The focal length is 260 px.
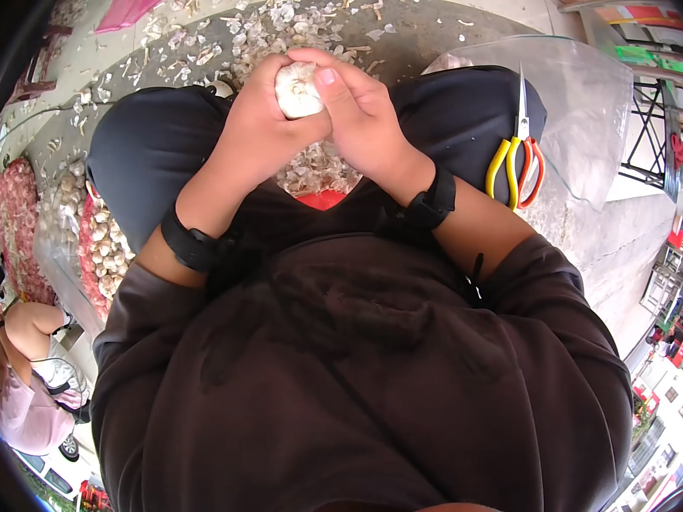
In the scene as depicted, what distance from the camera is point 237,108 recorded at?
0.177m

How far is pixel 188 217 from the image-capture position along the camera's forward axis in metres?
0.197

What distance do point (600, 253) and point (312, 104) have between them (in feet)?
6.167

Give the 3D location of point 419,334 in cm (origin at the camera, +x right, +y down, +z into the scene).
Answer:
(5.3, 5.5, 17.1)

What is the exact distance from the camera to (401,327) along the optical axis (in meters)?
0.173

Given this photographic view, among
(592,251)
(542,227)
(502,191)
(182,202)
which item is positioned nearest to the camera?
(182,202)

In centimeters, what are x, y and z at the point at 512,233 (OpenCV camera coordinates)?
(17.9, -2.4, 23.4)

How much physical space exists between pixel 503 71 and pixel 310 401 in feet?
1.271

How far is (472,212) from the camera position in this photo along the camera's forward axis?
0.767ft

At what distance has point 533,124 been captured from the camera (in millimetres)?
222

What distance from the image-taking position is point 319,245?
0.904ft

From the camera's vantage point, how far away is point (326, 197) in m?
0.677

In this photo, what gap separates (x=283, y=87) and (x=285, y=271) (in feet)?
0.521

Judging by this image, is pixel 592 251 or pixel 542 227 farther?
pixel 592 251

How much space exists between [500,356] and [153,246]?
286 mm

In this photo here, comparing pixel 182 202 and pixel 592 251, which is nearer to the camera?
pixel 182 202

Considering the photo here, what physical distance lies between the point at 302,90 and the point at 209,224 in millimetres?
135

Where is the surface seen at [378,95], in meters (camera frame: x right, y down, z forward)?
(0.028, -0.130, 0.183)

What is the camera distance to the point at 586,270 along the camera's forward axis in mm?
1111

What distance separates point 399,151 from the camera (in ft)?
0.682

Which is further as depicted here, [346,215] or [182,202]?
[346,215]

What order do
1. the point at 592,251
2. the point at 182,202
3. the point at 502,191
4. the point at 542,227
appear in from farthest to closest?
1. the point at 592,251
2. the point at 542,227
3. the point at 502,191
4. the point at 182,202

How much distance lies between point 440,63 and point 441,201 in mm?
489
